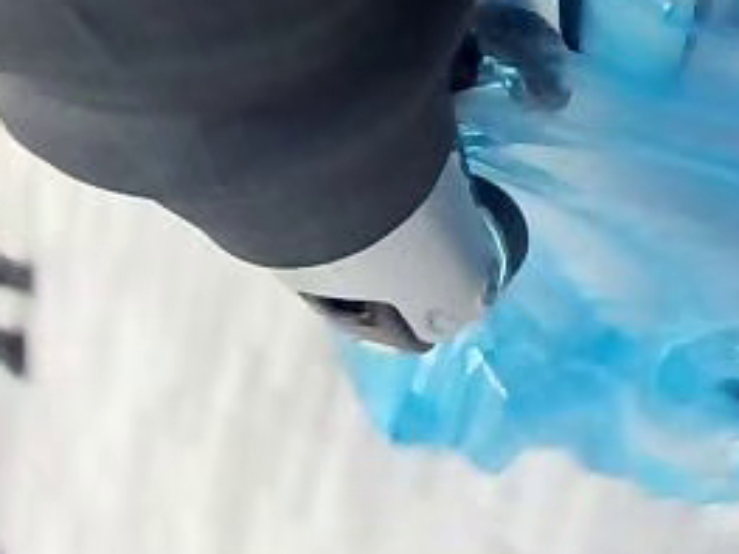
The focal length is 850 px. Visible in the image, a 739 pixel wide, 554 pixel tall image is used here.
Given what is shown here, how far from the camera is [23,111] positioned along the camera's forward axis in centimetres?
8.6

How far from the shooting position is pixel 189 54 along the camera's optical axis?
67mm

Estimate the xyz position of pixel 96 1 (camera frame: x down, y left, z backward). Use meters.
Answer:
(-0.020, 0.019, -0.062)

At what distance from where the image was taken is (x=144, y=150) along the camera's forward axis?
88 millimetres

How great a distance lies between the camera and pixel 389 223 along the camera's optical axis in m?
0.105

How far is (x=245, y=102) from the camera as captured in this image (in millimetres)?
76

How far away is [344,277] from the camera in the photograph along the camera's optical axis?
4.57 inches

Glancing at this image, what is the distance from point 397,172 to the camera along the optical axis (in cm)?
9.6

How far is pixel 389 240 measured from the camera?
10.9 centimetres

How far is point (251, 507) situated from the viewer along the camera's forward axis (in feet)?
3.548
